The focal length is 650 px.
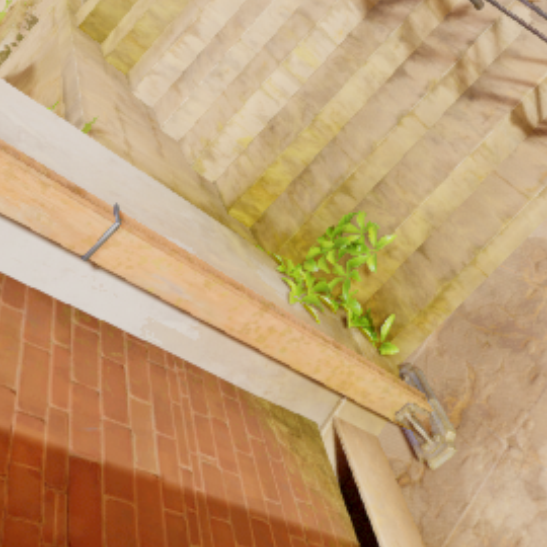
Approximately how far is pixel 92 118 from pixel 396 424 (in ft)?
8.77

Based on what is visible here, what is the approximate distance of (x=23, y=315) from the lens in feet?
8.61

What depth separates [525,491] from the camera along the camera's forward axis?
10.6ft

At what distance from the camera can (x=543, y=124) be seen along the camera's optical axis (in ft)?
12.6

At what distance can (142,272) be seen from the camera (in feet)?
8.77

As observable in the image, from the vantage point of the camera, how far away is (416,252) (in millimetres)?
4156

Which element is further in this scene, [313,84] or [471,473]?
[313,84]

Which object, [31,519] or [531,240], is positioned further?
[531,240]

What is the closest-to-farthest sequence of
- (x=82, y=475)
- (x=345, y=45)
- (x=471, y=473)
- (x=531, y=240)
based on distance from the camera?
(x=82, y=475), (x=471, y=473), (x=531, y=240), (x=345, y=45)

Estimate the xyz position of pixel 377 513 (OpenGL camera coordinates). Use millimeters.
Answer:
(540, -1182, -3373)

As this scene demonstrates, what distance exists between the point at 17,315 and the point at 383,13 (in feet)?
10.8

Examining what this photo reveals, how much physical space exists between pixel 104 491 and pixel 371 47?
131 inches

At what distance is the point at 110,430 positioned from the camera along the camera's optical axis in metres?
2.54

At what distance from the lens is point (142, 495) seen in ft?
8.01

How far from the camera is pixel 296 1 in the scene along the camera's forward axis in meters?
4.90

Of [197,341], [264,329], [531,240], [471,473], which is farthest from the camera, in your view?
[531,240]

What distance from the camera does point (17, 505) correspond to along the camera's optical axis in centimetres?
205

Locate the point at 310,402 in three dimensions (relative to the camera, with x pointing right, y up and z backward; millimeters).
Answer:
(227, -697, -3727)

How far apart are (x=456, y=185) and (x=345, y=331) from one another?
3.76ft

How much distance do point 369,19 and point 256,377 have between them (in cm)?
276

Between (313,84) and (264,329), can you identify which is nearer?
(264,329)

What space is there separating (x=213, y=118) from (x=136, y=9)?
1599 millimetres

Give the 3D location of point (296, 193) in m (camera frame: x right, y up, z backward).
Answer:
(0.18, 0.59, -4.61)
